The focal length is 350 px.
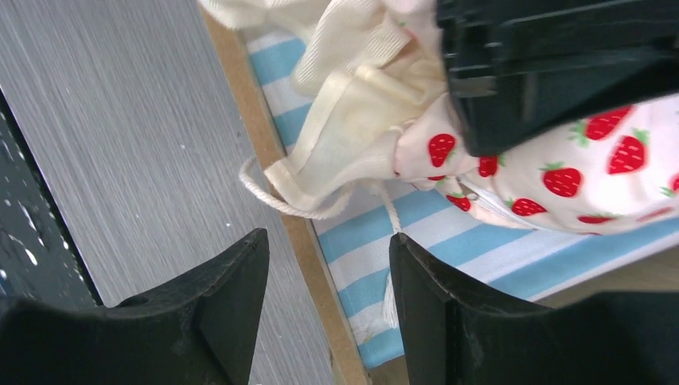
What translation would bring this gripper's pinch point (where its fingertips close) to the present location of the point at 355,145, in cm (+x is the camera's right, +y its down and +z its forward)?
(1.4, -4.6, 3.7)

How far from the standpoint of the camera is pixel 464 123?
14.5 centimetres

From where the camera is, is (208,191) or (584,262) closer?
(584,262)

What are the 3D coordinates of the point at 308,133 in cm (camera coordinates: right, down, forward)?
(-1.5, -3.5, 19.2)

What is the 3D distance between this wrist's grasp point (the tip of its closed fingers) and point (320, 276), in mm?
56

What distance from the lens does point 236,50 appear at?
179mm

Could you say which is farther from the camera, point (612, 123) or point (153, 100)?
point (153, 100)

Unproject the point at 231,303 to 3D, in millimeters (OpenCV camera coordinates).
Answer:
(-29, 30, 96)

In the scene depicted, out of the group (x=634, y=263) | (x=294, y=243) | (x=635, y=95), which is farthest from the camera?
(x=634, y=263)

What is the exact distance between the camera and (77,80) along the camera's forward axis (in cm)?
28.1

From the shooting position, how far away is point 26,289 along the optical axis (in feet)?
0.968

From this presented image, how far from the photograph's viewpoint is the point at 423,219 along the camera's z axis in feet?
0.770

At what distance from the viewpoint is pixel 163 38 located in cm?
28.5

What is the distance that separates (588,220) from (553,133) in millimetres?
53

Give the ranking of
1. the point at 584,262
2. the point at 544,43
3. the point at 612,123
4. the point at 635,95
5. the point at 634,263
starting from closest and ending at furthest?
the point at 544,43 < the point at 635,95 < the point at 612,123 < the point at 584,262 < the point at 634,263

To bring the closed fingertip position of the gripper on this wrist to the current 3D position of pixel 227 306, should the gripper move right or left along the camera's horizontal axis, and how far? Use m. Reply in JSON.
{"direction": "left", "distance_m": 0.026}

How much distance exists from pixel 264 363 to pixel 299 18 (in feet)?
0.969

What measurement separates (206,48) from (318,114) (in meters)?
0.163

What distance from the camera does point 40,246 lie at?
29.3 cm

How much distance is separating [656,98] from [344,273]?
0.570 feet

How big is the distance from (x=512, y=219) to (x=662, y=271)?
0.626ft

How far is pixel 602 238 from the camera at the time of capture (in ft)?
0.794

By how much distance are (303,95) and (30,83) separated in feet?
0.789

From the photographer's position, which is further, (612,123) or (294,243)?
(294,243)

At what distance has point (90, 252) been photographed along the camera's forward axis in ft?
0.977

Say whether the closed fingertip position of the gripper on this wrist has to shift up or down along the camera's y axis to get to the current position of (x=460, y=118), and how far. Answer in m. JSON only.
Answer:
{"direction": "up", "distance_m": 0.051}

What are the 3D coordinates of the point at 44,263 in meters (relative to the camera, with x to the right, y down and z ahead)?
(-0.250, 0.057, 0.295)
